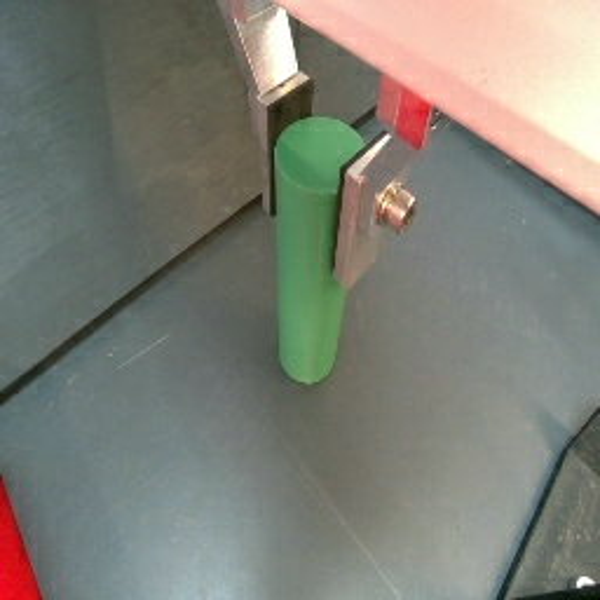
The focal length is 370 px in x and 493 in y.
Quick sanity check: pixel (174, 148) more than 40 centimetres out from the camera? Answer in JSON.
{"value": false}

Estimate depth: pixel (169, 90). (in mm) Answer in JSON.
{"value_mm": 214}

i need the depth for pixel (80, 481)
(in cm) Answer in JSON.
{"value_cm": 17.2}

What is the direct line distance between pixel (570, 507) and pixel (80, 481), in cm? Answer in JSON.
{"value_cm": 23.0}

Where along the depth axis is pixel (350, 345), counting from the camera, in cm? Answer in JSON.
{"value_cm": 21.0}

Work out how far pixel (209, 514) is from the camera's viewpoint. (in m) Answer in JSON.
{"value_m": 0.168}

